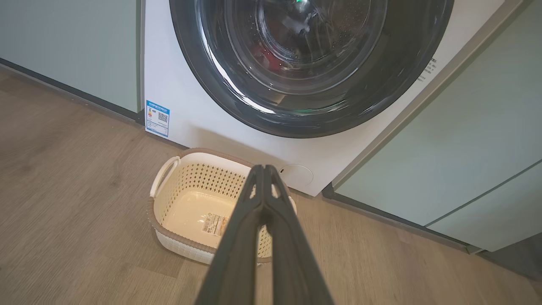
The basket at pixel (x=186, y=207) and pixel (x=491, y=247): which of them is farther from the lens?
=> pixel (x=491, y=247)
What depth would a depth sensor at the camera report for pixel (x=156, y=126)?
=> ~63.0 centimetres
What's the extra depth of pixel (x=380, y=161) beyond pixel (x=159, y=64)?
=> ~9.0 centimetres
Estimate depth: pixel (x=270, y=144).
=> ~59.4 centimetres
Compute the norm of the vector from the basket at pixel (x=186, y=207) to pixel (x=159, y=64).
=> ~36.5 centimetres
